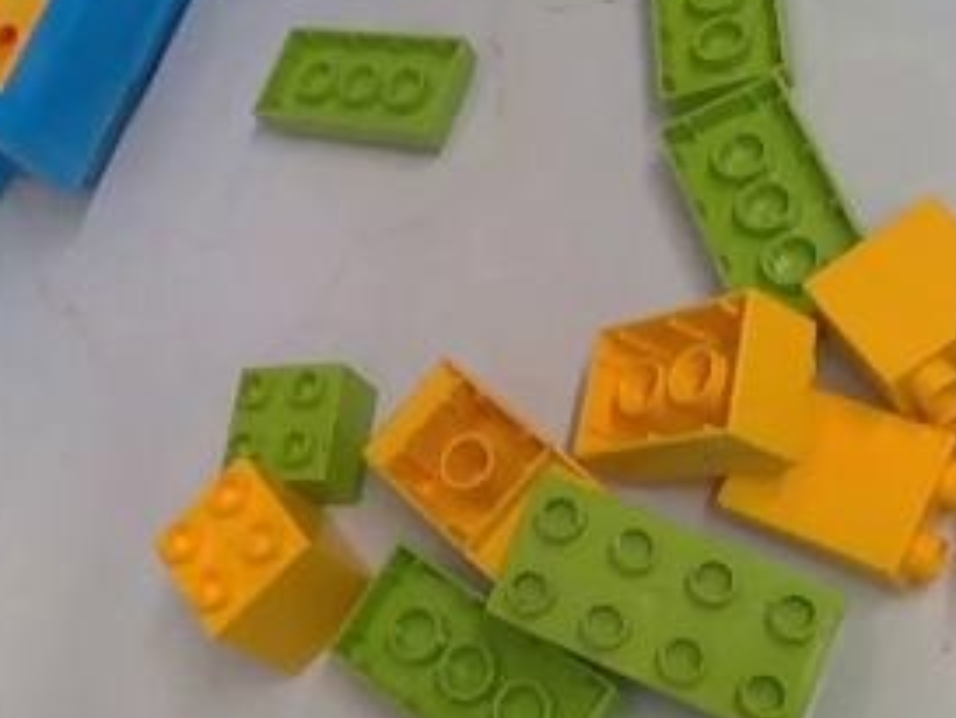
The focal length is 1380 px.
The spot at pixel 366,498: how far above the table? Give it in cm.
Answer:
0.0
